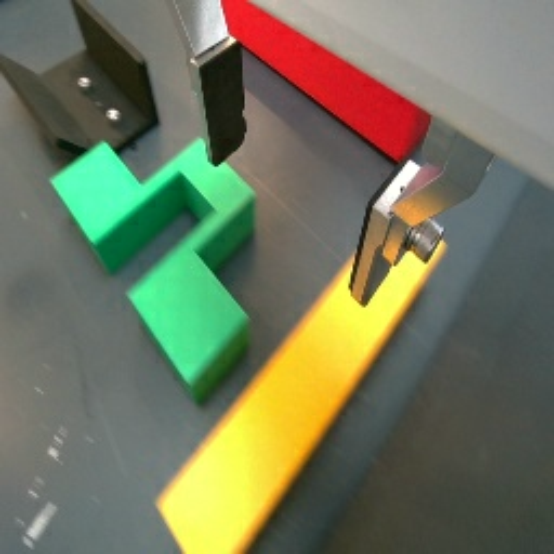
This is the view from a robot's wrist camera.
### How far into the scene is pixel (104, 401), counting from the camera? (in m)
Looks like 0.210 m.

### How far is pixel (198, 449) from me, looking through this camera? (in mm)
200 mm from the camera.

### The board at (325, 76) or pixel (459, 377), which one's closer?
Pixel (459, 377) is the nearer one.

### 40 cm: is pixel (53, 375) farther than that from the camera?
No.

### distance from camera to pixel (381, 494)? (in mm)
175 mm or so.

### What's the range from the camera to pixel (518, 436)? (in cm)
I'd say 15.5 cm.

